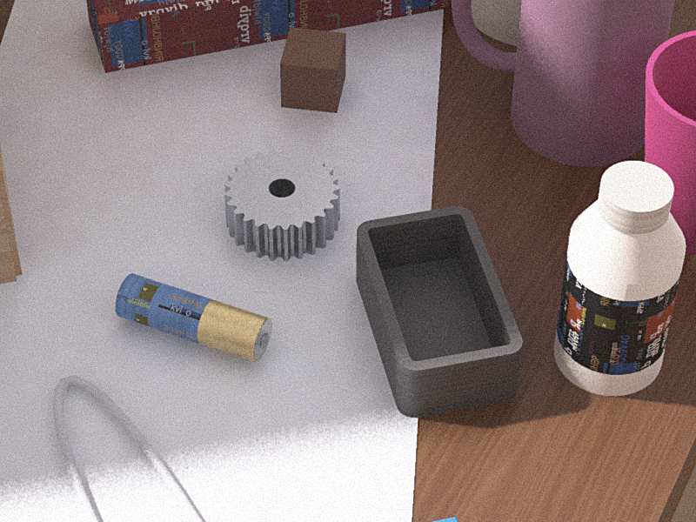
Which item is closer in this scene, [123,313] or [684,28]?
[123,313]

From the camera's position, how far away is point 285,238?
2.742ft

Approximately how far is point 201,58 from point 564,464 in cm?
31.7

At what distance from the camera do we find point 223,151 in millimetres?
899

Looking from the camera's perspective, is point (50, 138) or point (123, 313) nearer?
point (123, 313)

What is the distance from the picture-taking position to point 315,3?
94.6 centimetres

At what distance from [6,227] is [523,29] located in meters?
0.266

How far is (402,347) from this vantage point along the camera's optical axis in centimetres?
76.8

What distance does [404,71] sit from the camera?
3.088 ft

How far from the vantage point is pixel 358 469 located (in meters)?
0.764

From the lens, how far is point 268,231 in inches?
32.87

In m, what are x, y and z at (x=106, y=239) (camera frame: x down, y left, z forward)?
(-0.010, 0.117, 0.856)

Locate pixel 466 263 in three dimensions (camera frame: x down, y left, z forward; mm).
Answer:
(1, -56, 829)

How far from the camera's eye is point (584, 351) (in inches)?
30.64

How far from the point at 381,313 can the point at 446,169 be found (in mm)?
132

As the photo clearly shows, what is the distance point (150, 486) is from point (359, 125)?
9.63 inches

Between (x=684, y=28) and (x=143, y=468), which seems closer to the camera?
(x=143, y=468)

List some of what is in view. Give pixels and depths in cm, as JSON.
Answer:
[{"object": "bottle", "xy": [620, 283], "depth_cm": 73.9}, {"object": "block", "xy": [312, 70], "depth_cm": 90.0}]
